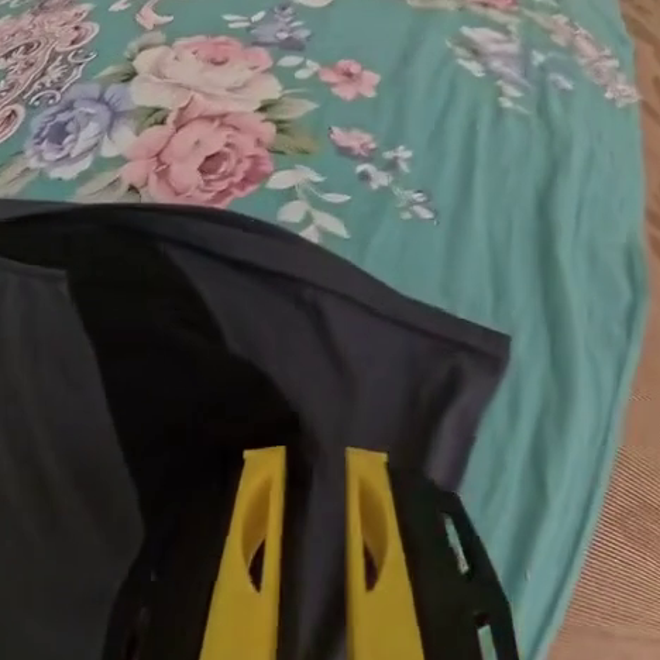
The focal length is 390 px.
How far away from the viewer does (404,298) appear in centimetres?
26.4

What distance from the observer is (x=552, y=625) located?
0.218m

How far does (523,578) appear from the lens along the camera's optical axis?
0.229m

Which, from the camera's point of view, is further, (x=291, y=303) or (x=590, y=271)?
(x=590, y=271)

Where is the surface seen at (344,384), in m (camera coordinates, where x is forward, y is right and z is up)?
(0.238, 0.009, -0.032)

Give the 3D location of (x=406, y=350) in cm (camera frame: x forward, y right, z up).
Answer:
(25.4, 4.9, -1.2)

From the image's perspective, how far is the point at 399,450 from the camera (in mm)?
231

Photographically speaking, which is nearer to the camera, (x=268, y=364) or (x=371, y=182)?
(x=268, y=364)

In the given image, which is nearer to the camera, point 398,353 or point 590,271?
point 398,353

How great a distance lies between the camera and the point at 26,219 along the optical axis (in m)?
0.233

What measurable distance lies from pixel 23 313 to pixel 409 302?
0.260m

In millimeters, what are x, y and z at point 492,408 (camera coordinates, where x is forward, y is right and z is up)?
(263, 115, -49)

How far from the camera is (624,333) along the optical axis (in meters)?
0.308

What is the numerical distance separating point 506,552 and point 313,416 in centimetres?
17.2

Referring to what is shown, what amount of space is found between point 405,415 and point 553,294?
168 millimetres

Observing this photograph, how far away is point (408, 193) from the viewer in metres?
0.296

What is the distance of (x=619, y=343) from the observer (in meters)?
0.304

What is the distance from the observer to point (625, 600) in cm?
24.8

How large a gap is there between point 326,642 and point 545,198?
384mm

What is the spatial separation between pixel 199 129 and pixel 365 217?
0.141 metres

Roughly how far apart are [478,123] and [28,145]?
1.225 ft
